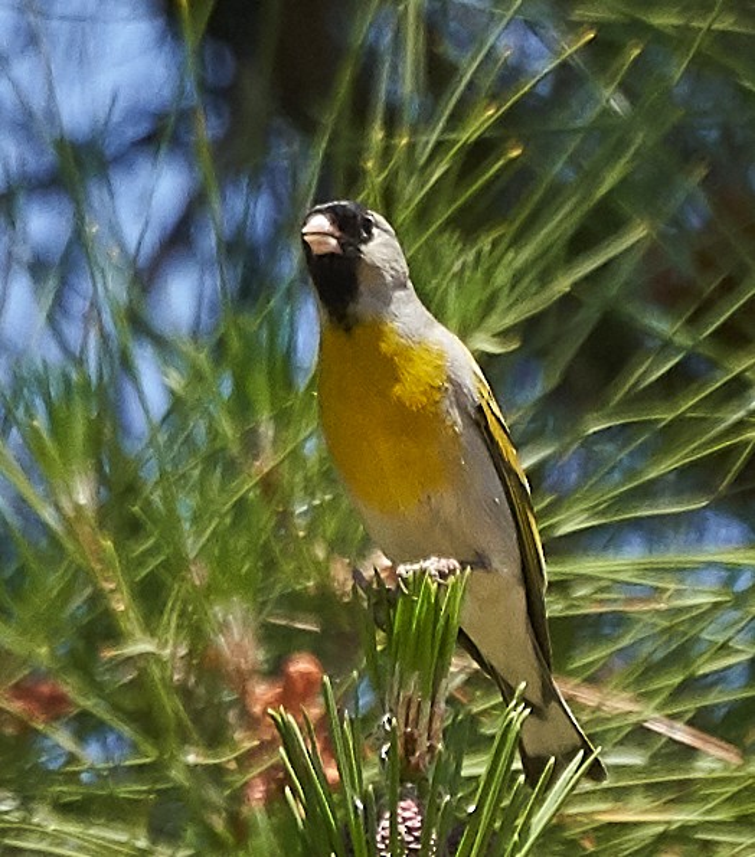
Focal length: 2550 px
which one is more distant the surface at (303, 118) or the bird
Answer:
the surface at (303, 118)
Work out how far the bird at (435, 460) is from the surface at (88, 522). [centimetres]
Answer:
approx. 12 centimeters
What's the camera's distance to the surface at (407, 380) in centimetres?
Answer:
approx. 46 centimeters
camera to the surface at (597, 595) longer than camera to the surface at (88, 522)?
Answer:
yes
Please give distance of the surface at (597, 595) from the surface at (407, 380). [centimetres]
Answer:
approx. 7 centimeters
